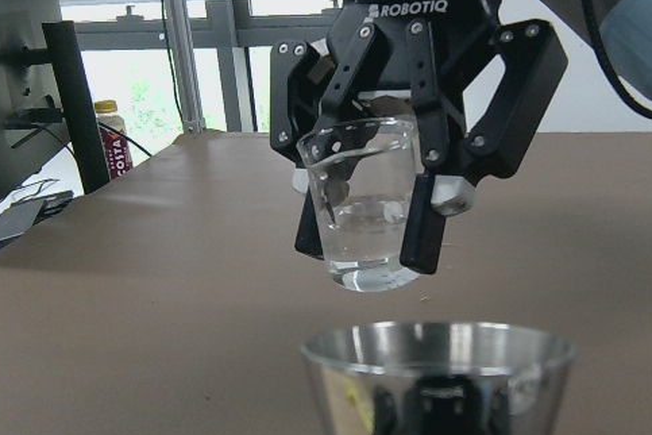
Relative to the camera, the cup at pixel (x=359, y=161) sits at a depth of 26.0 centimeters.
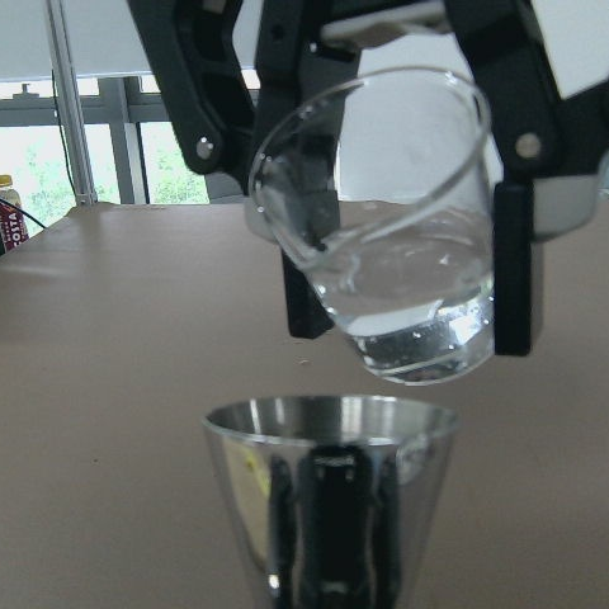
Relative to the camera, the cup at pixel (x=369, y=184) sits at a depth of 13.3 centimeters.
